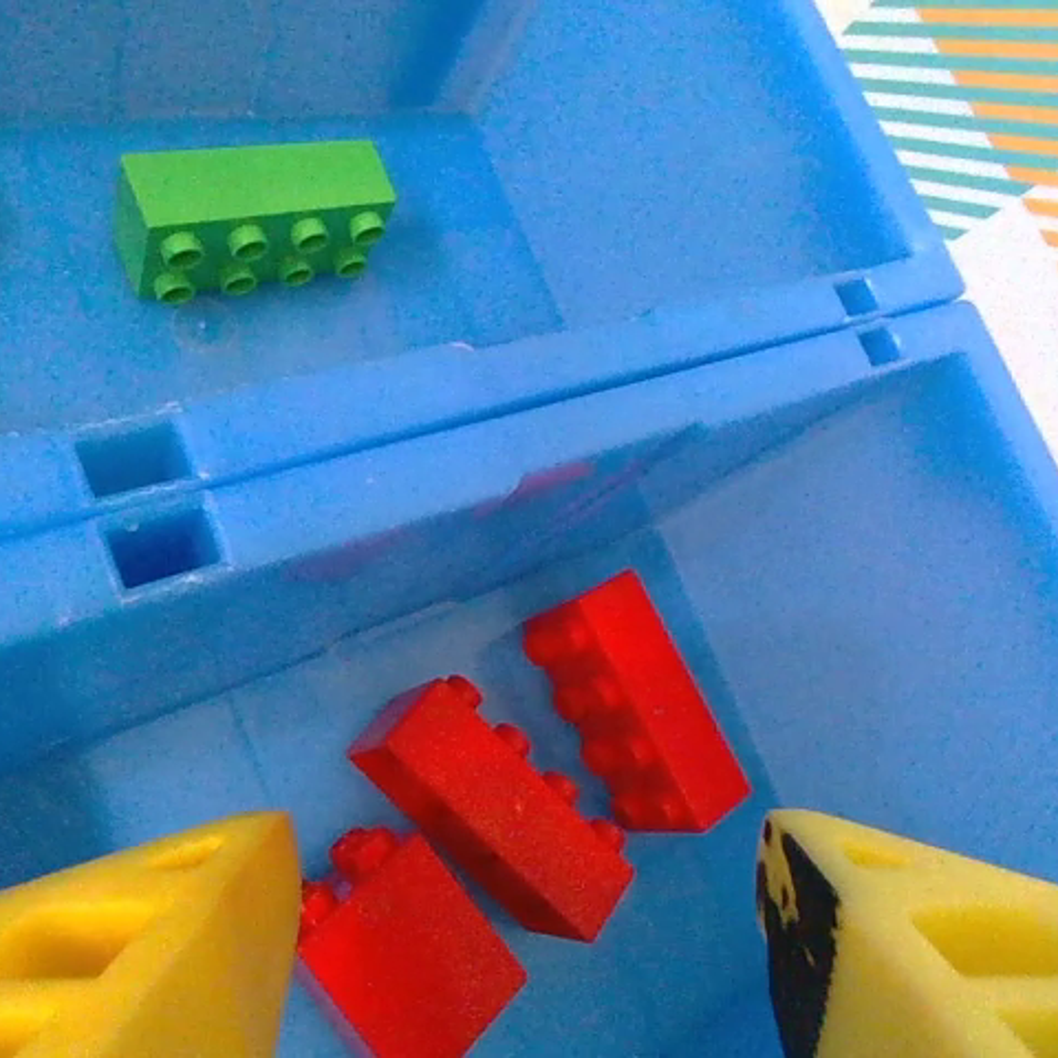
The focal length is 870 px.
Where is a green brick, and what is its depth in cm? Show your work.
Position in the image: (225, 219)
Edges: (118, 230), (388, 213)
Apparent size = sqrt((388 - 118)^2 + (230 - 213)^2) = 271 px
Actual size ≈ 6.5 cm
Distance from the camera = focal length * actual size / apparent size = 870 * 6.5 / 271 = 20.9 cm
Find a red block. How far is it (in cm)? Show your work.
Position in the image: (651, 739)
Edges: (575, 601), (698, 830)
Apparent size = sqrt((698 - 575)^2 + (830 - 601)^2) = 260 px
Actual size ≈ 6.2 cm
Distance from the camera = focal length * actual size / apparent size = 870 * 6.2 / 260 = 20.7 cm
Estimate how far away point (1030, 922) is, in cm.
6.8
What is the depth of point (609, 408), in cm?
13.0
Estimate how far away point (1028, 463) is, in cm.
17.7
